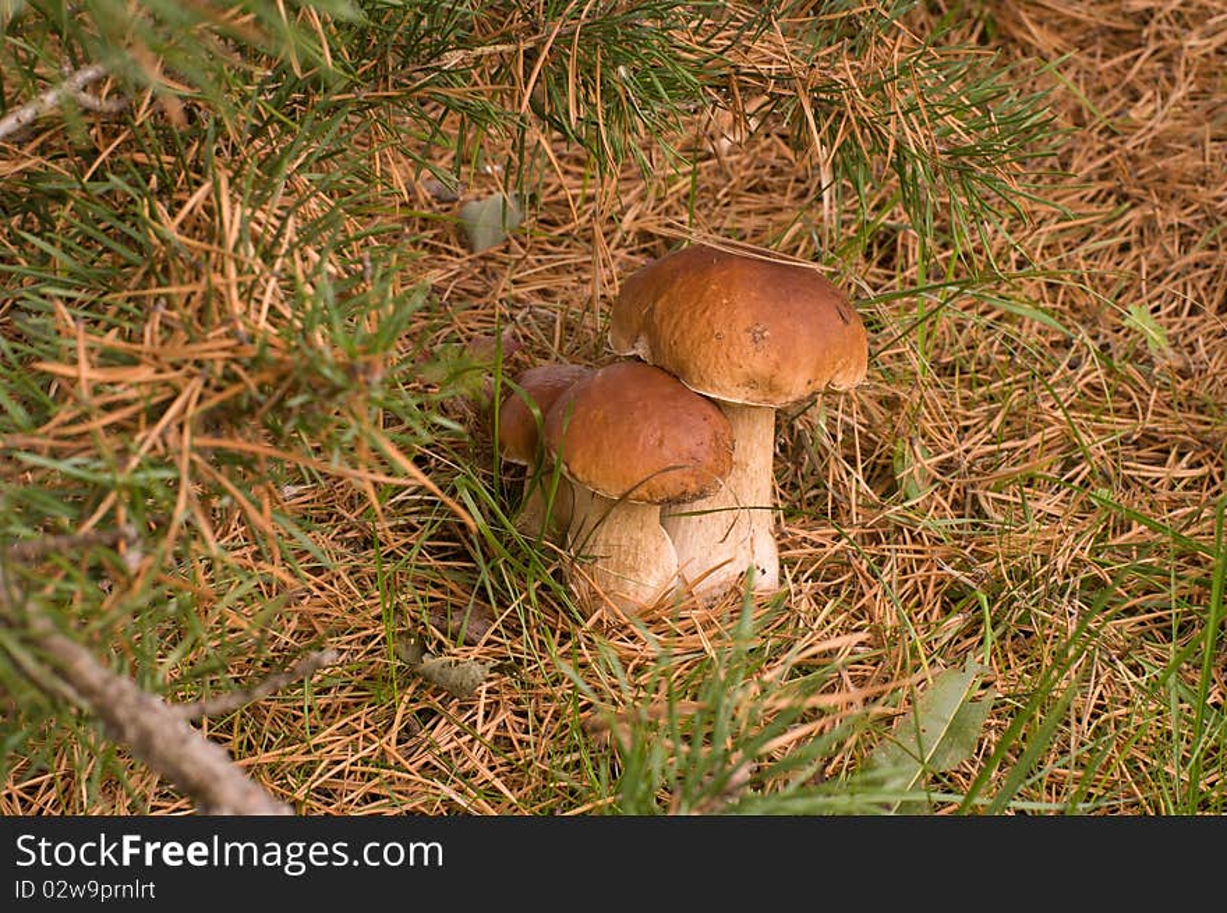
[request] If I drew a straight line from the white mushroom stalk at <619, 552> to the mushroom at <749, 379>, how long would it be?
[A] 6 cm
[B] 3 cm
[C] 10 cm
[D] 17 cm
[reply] C
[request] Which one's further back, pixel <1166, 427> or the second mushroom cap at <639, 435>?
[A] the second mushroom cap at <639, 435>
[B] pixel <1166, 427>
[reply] B
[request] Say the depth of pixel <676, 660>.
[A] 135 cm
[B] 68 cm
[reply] B
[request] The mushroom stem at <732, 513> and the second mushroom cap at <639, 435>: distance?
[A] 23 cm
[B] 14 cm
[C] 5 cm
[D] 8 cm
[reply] D
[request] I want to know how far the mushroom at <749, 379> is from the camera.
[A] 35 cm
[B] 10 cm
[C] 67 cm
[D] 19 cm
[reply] C
